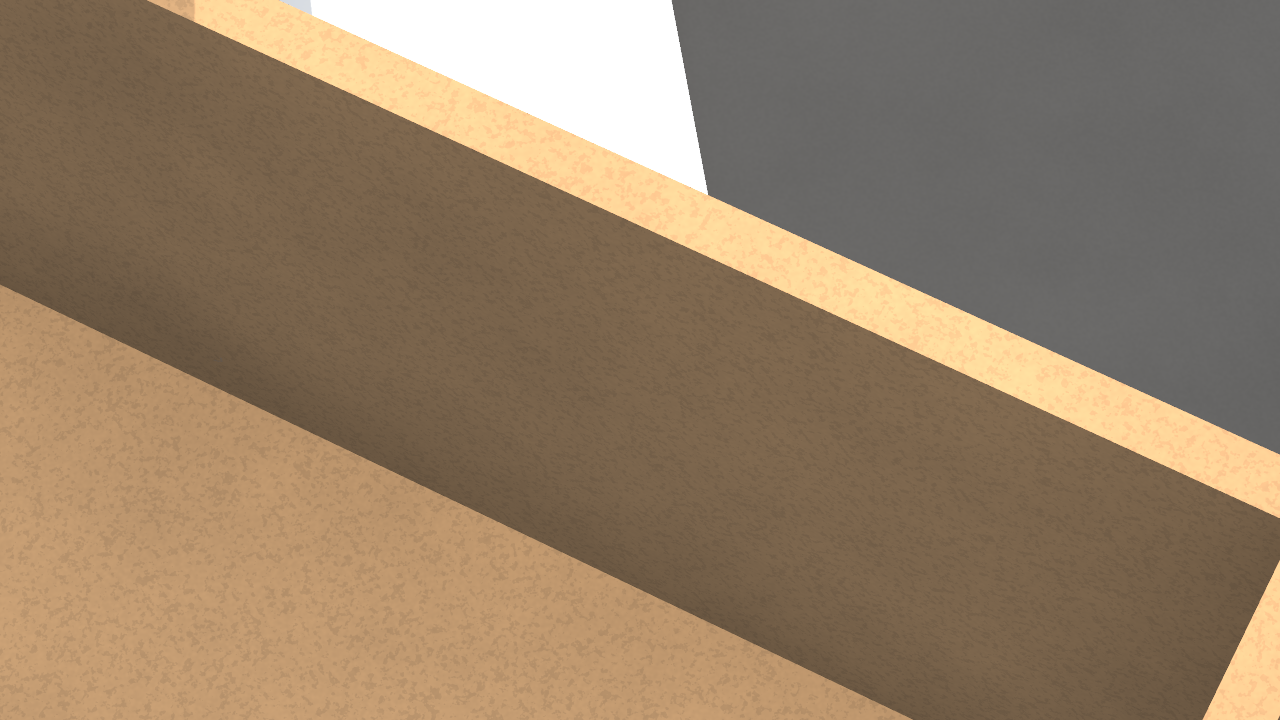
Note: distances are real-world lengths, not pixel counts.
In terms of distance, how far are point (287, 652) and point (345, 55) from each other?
124 mm

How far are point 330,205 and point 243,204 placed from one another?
0.020 metres

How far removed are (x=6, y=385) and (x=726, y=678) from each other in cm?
12.6

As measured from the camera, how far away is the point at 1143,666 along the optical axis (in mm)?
579

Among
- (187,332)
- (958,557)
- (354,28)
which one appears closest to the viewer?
(958,557)

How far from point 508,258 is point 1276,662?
12.4 centimetres

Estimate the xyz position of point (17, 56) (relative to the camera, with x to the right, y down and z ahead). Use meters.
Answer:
(-0.090, -0.044, 0.590)

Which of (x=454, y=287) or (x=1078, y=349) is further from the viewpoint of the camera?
(x=1078, y=349)

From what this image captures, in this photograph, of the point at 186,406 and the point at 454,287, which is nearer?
the point at 454,287

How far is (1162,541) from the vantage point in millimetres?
544

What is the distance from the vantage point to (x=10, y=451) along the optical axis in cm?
65.3

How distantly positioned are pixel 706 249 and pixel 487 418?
88mm

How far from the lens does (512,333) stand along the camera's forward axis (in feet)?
1.927

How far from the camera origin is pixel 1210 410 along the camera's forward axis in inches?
26.18

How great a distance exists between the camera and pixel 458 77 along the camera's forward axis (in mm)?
690

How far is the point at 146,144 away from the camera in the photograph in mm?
594

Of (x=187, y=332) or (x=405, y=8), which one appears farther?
(x=405, y=8)

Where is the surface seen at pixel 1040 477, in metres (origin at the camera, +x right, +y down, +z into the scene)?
(0.054, 0.016, 0.545)

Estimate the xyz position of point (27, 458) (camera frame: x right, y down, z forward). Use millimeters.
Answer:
(-98, 16, 652)

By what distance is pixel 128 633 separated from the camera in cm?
63.9

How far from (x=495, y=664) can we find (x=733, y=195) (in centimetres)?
9.5

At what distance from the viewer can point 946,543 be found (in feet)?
1.890

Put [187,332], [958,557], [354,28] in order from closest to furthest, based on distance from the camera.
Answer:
[958,557] < [187,332] < [354,28]
